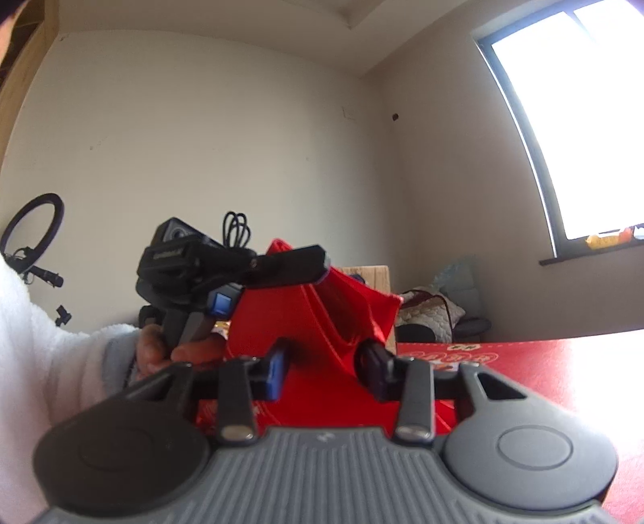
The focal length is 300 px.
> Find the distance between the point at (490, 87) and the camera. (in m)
1.338
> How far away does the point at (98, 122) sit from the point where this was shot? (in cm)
90.4
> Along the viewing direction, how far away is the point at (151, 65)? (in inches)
41.3
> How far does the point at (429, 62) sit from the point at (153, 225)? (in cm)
204.6
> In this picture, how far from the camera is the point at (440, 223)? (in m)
1.707
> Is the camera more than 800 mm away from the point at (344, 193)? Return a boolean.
True
